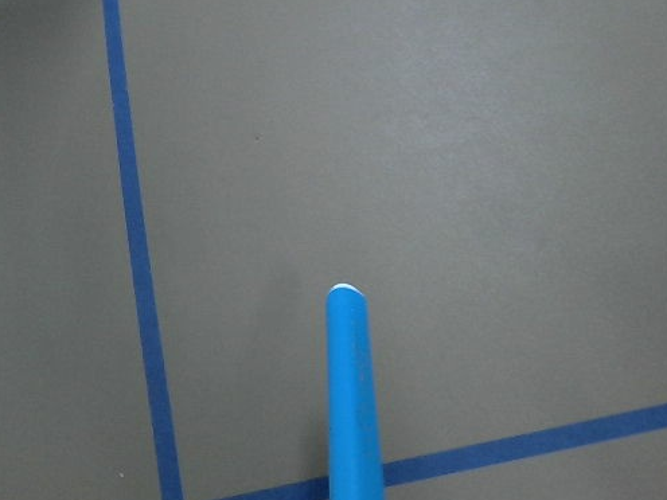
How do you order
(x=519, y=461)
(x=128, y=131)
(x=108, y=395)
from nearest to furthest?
(x=519, y=461) < (x=108, y=395) < (x=128, y=131)

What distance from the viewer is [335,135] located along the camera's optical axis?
0.343 m

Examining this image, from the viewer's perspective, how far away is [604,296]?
0.989ft

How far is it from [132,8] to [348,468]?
0.325 meters

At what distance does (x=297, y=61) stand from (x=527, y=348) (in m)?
0.203

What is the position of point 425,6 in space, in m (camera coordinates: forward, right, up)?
(0.370, 0.054, 0.142)

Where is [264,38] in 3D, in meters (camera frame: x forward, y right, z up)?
(0.369, -0.041, 0.125)

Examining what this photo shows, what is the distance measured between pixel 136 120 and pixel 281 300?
140 millimetres

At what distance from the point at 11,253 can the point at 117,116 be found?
9.7 centimetres

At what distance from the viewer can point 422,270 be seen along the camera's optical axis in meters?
0.312

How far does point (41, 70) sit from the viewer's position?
373 mm

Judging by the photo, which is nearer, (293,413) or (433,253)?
(293,413)

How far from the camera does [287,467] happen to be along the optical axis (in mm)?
280

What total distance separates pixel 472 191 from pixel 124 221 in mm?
186

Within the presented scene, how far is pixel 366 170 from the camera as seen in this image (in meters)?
0.334

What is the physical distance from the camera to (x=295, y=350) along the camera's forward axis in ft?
0.987

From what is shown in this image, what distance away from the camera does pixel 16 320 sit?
31.6cm

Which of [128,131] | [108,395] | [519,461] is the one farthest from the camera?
[128,131]

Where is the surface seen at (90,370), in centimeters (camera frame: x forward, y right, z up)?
(30.4, -12.1, -6.0)

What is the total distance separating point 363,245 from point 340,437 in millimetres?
148

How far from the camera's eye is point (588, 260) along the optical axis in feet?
1.011

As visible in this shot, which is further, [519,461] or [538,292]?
[538,292]
